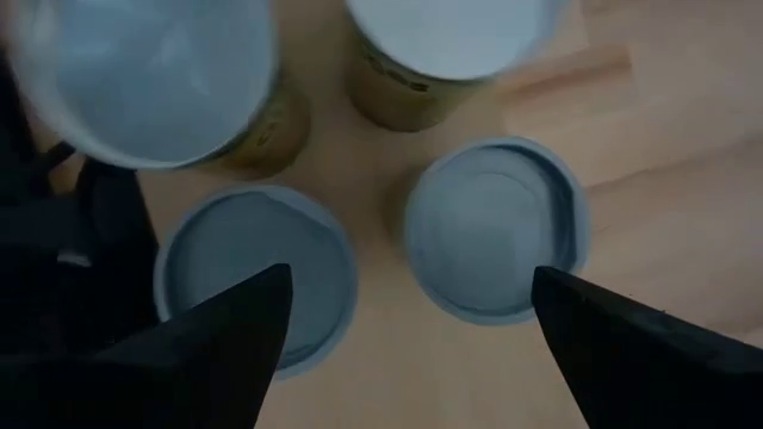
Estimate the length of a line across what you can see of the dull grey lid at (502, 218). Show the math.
Real span ~ 6.4 cm
Edges: (427, 294), (561, 161)
Span in the image = sqrt((561 - 427)**2 + (294 - 161)**2) = 189 px
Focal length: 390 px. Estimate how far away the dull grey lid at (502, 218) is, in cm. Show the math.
Distance from the camera = focal length * real span / span in the image = 390 * 6.4 / 189 = 13.2 cm
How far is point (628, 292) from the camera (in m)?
0.283
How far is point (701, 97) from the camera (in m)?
0.277
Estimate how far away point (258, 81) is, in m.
0.108
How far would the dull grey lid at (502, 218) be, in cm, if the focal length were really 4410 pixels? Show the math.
Distance from the camera = focal length * real span / span in the image = 4410 * 6.4 / 189 = 149.3 cm
